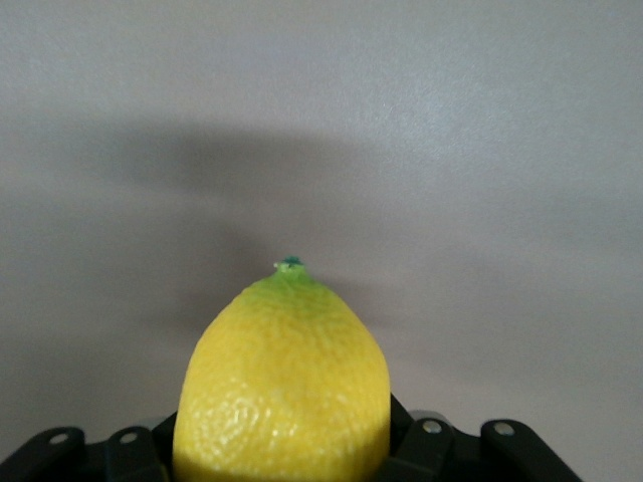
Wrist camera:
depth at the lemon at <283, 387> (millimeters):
86
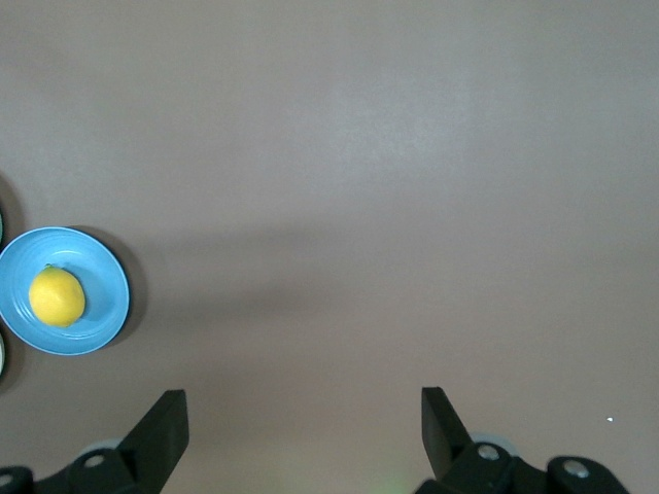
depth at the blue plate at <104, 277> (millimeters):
595
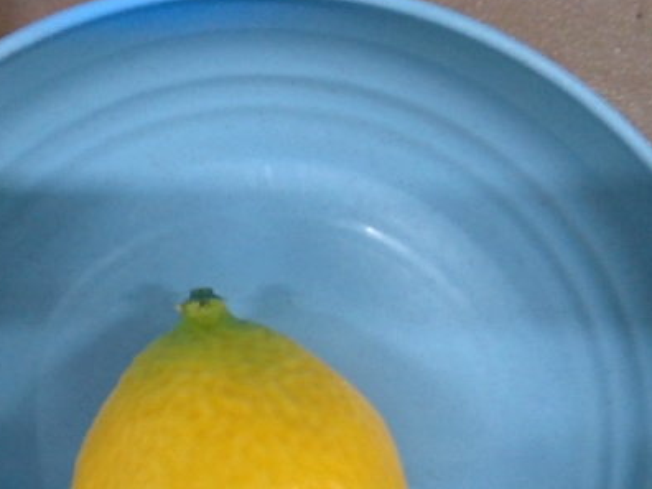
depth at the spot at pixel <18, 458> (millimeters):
130
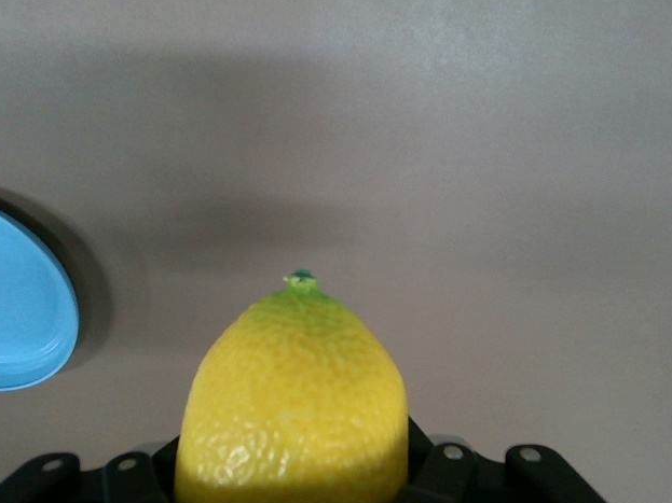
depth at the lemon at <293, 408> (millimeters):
87
